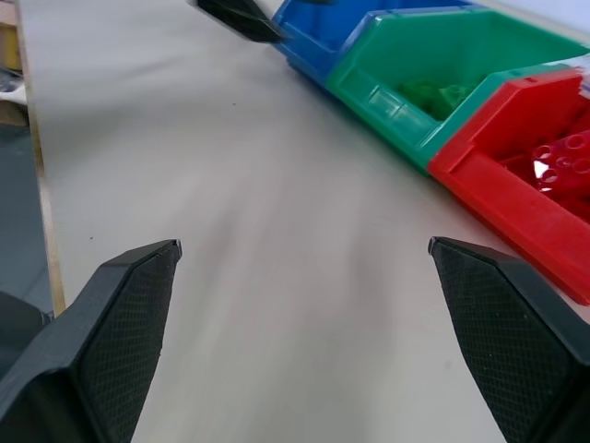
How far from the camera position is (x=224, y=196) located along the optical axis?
0.228 metres

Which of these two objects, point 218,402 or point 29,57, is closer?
point 218,402

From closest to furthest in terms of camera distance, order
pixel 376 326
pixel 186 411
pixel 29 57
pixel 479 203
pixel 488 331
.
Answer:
pixel 488 331 < pixel 186 411 < pixel 376 326 < pixel 479 203 < pixel 29 57

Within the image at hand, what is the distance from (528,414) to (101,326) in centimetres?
7.3

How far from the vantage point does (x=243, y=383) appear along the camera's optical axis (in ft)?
0.482

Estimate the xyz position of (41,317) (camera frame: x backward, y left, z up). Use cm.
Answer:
(-39.3, 27.0, -10.5)

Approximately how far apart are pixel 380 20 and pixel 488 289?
26.2 cm

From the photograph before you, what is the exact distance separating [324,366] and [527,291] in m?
0.105

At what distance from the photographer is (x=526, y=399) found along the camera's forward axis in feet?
0.205

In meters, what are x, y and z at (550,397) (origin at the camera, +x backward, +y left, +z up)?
(-0.058, -0.042, -0.028)

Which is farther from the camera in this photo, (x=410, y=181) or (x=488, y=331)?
(x=410, y=181)

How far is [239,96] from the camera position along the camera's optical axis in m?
0.323

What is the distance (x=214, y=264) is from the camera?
18.9cm

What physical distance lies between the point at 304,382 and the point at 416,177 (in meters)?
0.163

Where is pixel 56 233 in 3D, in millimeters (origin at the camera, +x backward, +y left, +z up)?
(-194, 125, -7)

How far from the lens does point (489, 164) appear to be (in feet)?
0.688

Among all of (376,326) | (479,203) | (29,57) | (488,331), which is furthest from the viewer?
(29,57)

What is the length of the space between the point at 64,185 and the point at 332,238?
165 millimetres

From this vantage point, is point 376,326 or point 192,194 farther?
point 192,194

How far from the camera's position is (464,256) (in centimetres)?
8.3

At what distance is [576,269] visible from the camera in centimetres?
17.6

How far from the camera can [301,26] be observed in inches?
14.38

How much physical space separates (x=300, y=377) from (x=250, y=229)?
0.288 ft
